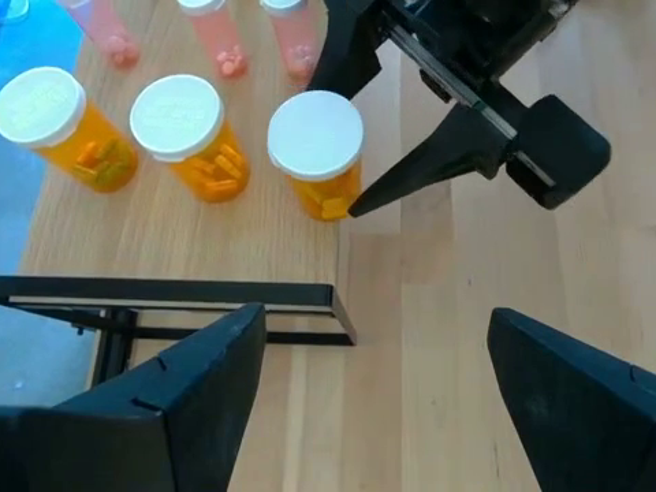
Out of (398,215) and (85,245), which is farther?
(398,215)

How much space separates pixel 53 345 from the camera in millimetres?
1233

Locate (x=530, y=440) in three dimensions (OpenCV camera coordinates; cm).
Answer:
(4.0, 3.8, 8.5)

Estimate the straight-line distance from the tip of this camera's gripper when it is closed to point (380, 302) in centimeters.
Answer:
28.6

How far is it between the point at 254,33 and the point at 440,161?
7.55 inches

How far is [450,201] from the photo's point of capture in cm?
41.7

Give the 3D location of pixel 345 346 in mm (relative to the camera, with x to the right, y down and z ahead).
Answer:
(15, 87, 381)

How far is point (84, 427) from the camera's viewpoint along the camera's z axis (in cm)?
4.3

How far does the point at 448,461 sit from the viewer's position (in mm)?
342

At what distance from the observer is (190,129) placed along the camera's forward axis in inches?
8.71

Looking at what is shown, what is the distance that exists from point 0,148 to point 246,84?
1.610m

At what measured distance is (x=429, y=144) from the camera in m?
0.222

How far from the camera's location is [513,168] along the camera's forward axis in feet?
0.780

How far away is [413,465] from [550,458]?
29.7cm

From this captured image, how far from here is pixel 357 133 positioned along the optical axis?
21.1 cm

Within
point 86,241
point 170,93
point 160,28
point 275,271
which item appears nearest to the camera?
point 170,93

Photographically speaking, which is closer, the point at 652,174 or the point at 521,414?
the point at 521,414

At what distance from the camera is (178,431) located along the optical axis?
62mm

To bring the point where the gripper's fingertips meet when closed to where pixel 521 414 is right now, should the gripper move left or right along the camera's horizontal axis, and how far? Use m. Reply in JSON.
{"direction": "right", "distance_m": 0.027}

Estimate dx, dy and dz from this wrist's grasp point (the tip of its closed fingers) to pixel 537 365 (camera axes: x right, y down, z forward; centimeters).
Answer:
(2.7, 0.2, -2.7)

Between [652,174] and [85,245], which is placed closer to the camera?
[85,245]

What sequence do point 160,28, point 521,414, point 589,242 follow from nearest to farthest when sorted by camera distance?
point 521,414
point 160,28
point 589,242

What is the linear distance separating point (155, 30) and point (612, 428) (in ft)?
1.236

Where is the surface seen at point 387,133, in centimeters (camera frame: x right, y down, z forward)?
(6.1, -11.5, 45.2)

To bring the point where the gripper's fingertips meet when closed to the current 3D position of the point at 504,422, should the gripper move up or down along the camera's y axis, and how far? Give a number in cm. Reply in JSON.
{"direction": "down", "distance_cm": 12.1}

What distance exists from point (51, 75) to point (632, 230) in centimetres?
45.6

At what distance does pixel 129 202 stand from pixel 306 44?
153 mm
